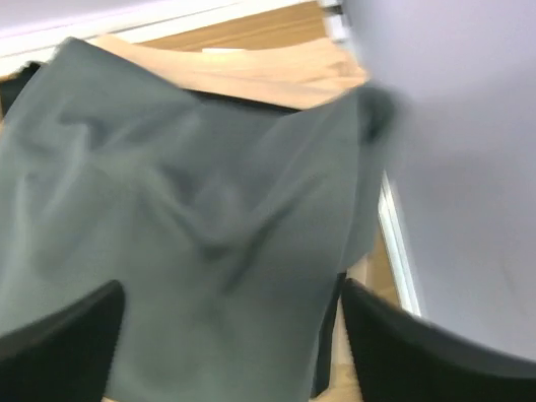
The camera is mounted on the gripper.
How far apart are the fingertips and the grey fabric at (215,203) in centimetres? -> approx 12.0 cm
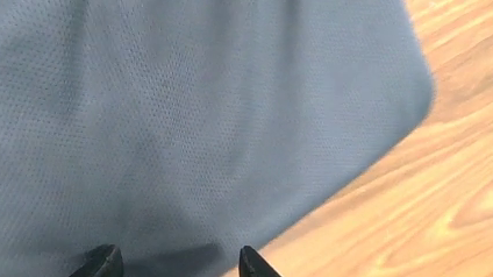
How far apart are the fingertips and the grey fabric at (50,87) in centimetres? -> approx 6.5 cm
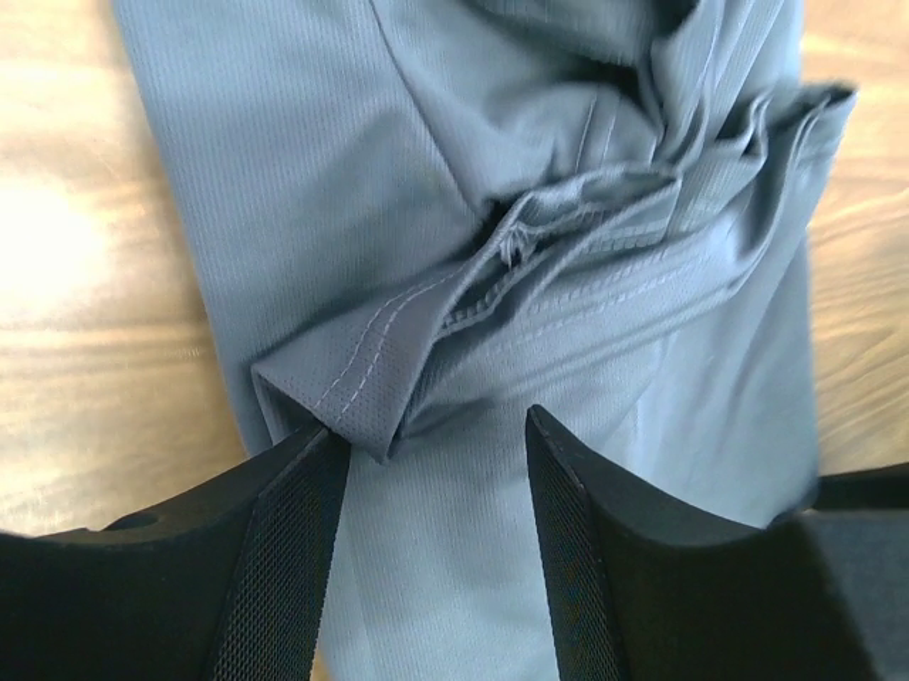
How far apart are the fingertips and the grey fabric at (465,212) in centimetres? -> approx 5.6 cm
